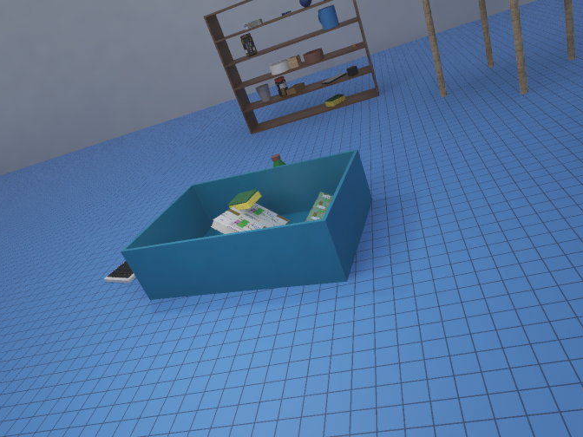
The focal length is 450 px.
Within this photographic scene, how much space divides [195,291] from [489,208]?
31.39 inches

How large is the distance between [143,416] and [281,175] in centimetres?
78.3

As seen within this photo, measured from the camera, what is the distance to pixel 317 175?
1371 mm

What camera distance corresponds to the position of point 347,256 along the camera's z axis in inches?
42.32

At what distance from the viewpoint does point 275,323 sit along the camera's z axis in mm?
1002

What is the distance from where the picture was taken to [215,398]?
2.842 ft

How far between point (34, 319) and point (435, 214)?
4.180 ft

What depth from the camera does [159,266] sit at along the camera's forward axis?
1.21 meters

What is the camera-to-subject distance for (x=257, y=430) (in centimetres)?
76.5

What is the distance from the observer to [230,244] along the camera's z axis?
1096 mm

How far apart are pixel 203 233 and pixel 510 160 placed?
100.5 cm

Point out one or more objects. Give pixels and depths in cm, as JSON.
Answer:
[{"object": "sponge", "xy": [245, 199], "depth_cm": 128.2}]

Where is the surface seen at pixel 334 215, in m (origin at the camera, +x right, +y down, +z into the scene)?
(0.100, -0.007, 1.033)

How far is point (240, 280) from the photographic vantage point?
3.771 ft

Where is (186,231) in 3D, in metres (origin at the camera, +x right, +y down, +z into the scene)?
(-0.344, 0.044, 1.475)

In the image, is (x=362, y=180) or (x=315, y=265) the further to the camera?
(x=362, y=180)

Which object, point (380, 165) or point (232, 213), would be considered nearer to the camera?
point (232, 213)

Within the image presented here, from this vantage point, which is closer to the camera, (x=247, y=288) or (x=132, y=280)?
(x=247, y=288)
